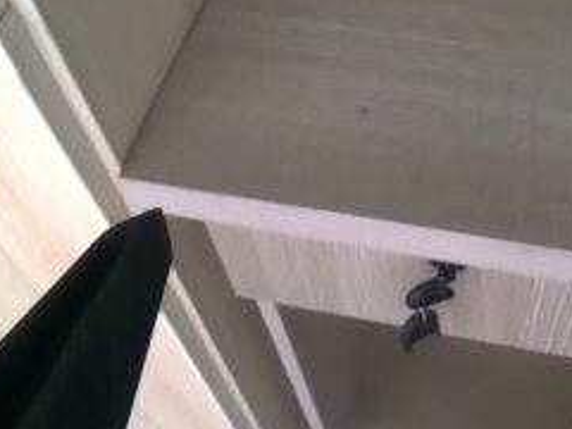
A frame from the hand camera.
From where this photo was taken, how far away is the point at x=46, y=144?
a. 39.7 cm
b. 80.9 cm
a. 39.7 cm
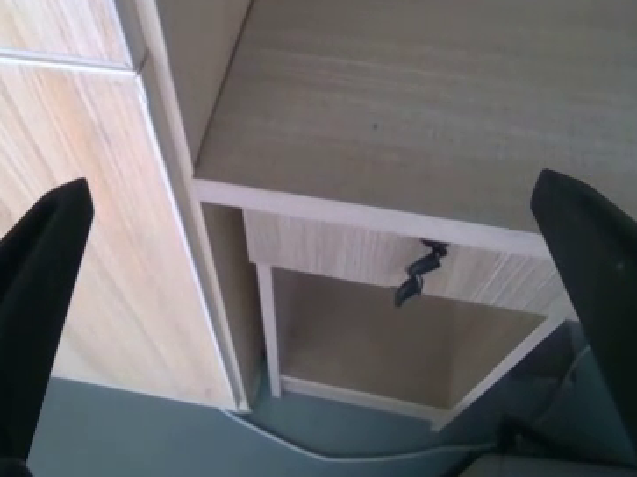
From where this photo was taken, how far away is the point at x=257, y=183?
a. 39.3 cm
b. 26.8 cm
a. 39.3 cm
